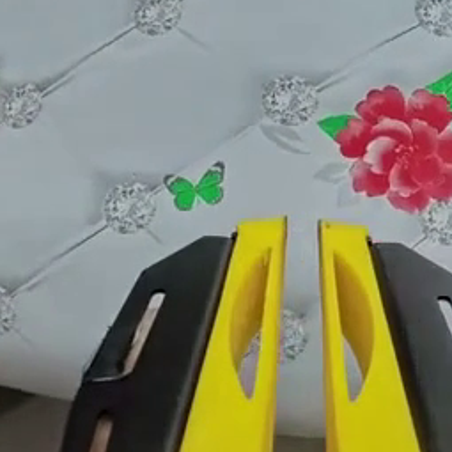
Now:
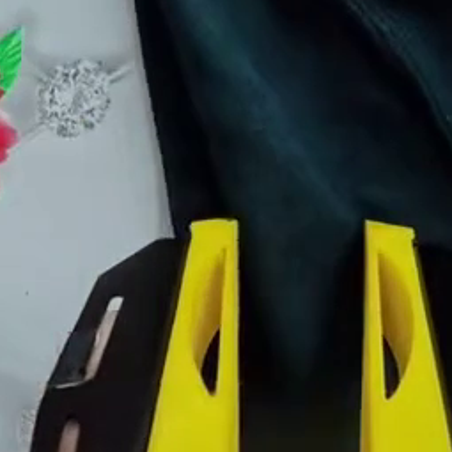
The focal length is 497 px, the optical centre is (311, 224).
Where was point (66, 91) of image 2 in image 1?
[18, 102]
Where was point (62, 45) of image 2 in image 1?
[17, 75]
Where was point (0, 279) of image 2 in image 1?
out of view
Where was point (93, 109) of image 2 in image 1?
[31, 111]
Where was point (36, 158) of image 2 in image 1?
[0, 141]
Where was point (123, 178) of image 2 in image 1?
[44, 150]
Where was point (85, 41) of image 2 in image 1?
[31, 73]
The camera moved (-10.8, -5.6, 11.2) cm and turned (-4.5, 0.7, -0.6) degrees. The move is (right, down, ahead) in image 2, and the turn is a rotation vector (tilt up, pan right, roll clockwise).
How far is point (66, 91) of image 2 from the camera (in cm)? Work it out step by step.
Same point in image 1: (18, 102)
Lens distortion: too large to triangulate
Depth by eye ≈ 18.4 cm
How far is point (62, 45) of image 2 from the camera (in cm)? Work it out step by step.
Same point in image 1: (17, 75)
Lens distortion: too large to triangulate
Depth by eye ≈ 18.5 cm
